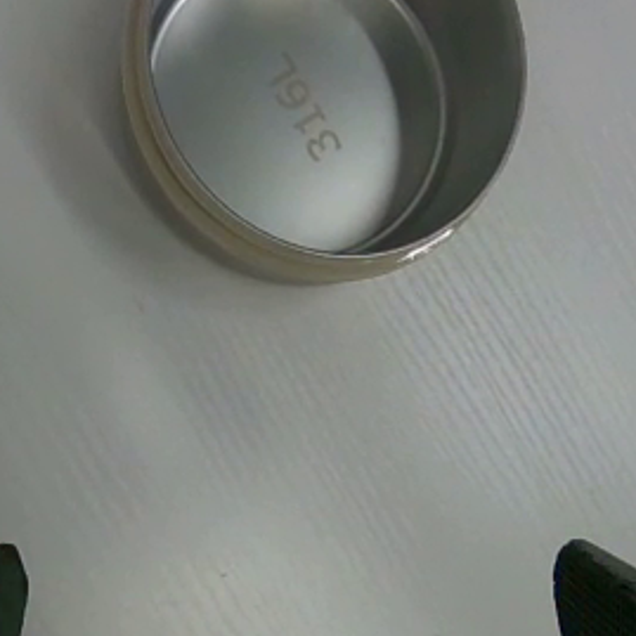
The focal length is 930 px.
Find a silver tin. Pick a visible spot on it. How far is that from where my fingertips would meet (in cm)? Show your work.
Where the fingertips would meet: at (280, 567), depth ≈ 14.9 cm
Silver tin: at (322, 62), depth ≈ 29.7 cm
Ahead = object depth - fingertip depth = 29.7 - 14.9 = 14.8 cm
Right of the fingertips ≈ 1.5 cm
Down from the fingertips ≈ -14.4 cm
Straight-line distance = √(ahead² + right² + down²) = √(14.8² + 1.5² + (-14.4)²) = 20.7 cm
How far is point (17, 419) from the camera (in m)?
0.29
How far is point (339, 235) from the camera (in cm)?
30.4
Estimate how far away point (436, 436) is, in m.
0.32
